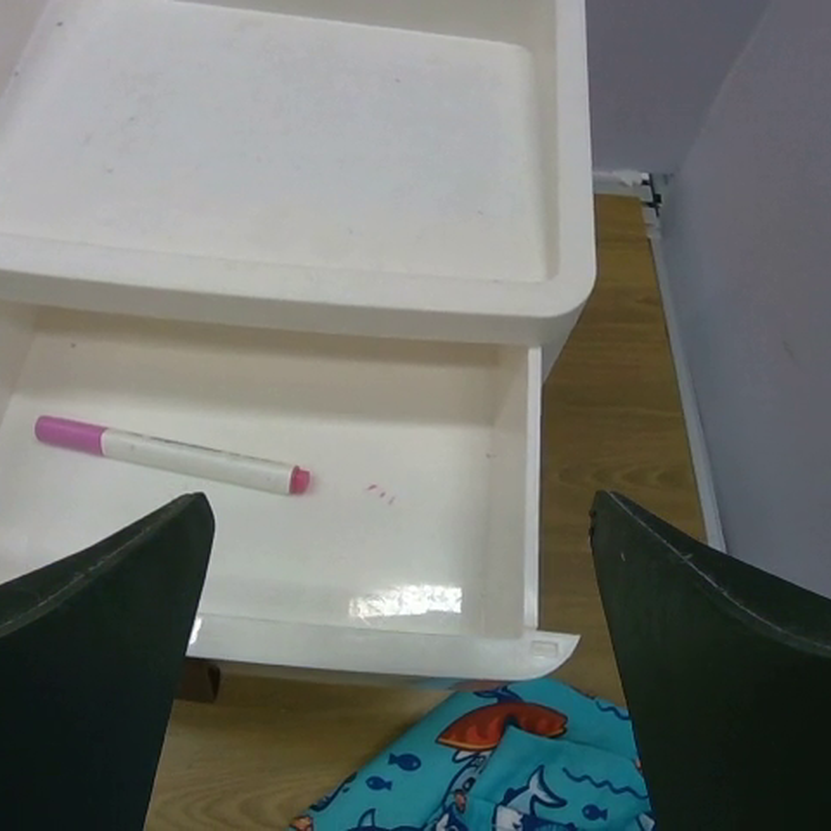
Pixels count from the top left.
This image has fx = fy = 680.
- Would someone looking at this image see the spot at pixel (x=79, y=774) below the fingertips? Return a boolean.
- True.
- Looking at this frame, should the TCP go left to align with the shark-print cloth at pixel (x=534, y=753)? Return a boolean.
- False
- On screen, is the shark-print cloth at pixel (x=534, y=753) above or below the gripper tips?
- In the picture, the shark-print cloth at pixel (x=534, y=753) is below the gripper tips.
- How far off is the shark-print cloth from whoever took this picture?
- Around 40.5 centimeters.
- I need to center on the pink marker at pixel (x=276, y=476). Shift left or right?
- From what I can see, left.
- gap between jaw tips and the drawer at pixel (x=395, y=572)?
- Roughly 15.8 centimeters.
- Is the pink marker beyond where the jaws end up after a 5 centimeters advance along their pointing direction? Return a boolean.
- True
